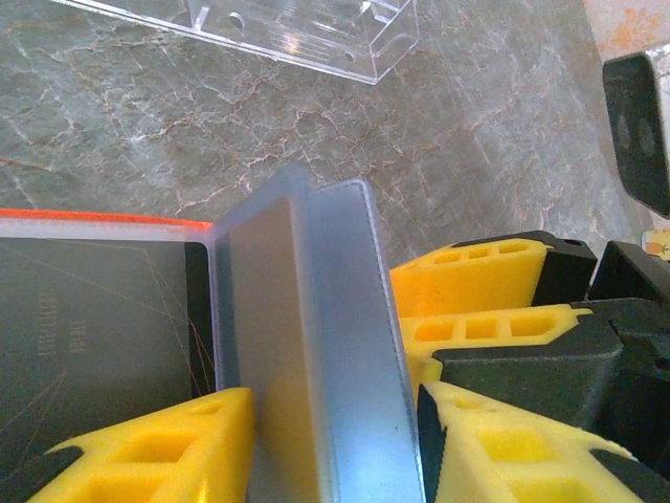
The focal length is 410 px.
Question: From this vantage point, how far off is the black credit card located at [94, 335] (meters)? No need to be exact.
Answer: Around 0.11 meters.

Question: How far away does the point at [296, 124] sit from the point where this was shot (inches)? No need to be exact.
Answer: The camera is 7 inches from the point at [296, 124].

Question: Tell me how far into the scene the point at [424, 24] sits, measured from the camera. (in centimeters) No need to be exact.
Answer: Approximately 26 centimeters.

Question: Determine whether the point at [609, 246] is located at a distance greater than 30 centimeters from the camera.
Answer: No.

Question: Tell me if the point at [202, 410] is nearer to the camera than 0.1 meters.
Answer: Yes.

